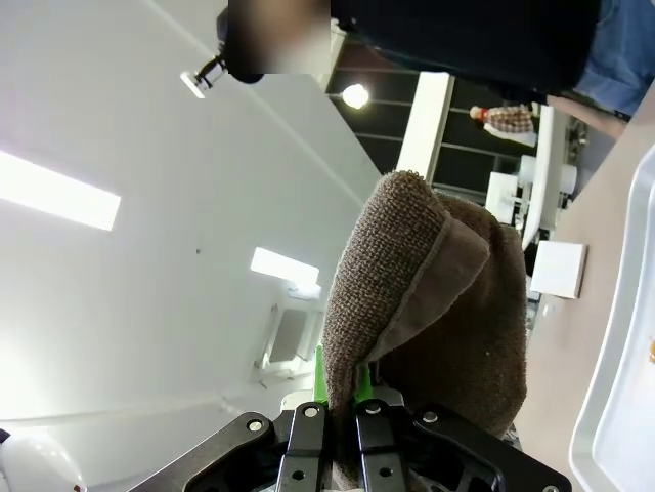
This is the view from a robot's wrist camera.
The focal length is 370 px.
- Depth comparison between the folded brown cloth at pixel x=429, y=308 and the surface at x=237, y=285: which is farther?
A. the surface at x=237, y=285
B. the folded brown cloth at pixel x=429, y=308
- A. the surface at x=237, y=285
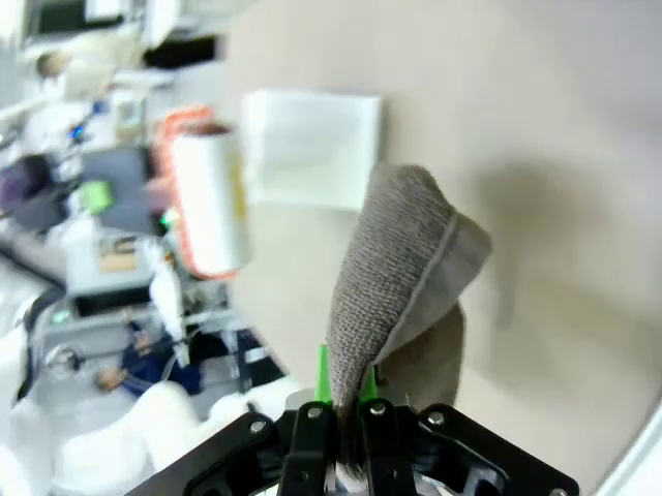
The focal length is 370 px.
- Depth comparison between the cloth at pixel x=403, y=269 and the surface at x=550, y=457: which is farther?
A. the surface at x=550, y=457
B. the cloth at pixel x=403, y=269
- A. the surface at x=550, y=457
